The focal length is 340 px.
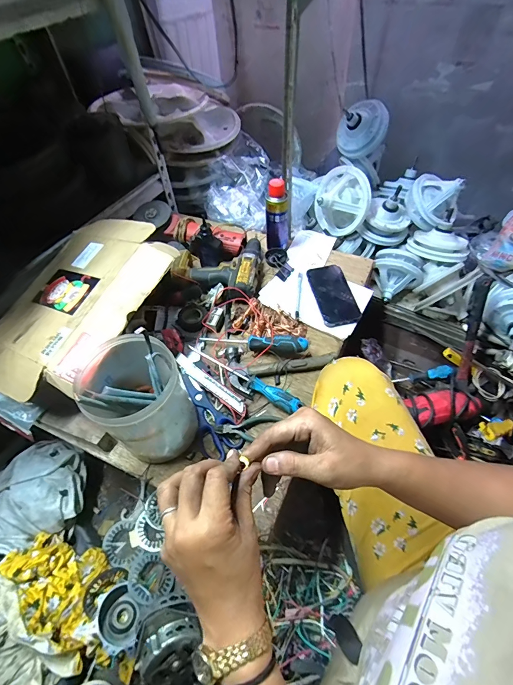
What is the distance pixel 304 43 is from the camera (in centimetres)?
95.4

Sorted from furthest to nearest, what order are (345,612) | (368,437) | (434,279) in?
(434,279), (345,612), (368,437)

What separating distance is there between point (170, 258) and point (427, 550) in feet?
1.901

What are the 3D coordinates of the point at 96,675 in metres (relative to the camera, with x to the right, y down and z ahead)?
(-0.302, 0.629, 0.641)

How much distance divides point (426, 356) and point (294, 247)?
450mm

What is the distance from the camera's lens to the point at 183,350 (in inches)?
26.60

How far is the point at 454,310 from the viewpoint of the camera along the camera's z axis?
84.1 centimetres

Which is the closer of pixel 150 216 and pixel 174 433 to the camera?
pixel 174 433

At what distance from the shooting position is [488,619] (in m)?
0.216

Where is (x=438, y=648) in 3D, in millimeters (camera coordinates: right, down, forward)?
(119, 200, 222)

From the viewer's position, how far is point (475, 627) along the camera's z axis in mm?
218

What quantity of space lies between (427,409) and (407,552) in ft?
1.108

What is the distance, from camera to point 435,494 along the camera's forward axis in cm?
33.3

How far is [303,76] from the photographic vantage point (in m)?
1.081

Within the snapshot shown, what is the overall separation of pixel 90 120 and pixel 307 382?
2.702 feet

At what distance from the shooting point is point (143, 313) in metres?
0.722

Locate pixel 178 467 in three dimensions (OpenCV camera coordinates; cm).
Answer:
(-12.7, 20.4, 55.4)

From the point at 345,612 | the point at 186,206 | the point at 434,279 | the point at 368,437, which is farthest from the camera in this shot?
the point at 186,206

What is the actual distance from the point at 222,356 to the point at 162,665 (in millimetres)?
540

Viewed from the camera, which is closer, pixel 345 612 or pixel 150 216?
pixel 345 612

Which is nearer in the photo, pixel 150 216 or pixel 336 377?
pixel 336 377

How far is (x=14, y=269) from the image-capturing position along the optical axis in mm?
733

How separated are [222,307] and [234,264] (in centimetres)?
11.3
